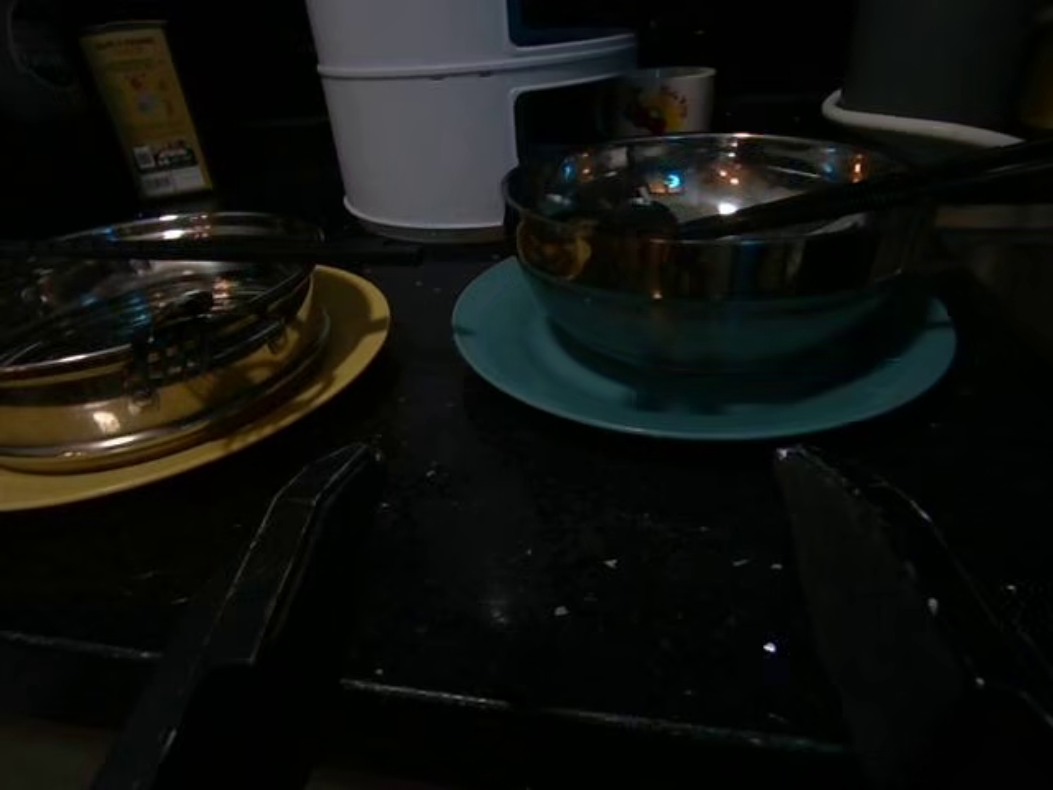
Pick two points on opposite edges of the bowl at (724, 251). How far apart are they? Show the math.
Physical size ≈ 14.4 cm
Edge pixels: (520, 260), (919, 244)
Size in the image = √((919 − 520)² + (260 − 244)²) = 399 px
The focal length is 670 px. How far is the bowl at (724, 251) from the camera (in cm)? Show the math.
Distance from the camera = focal length × physical size ÷ size in the image = 670 × 14.4 ÷ 399 = 24.2 cm
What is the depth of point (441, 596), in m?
0.188
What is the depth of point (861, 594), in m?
0.081
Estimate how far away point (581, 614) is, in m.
0.181
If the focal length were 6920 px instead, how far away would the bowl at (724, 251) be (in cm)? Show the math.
Distance from the camera = focal length × physical size ÷ size in the image = 6920 × 14.4 ÷ 399 = 249.7 cm
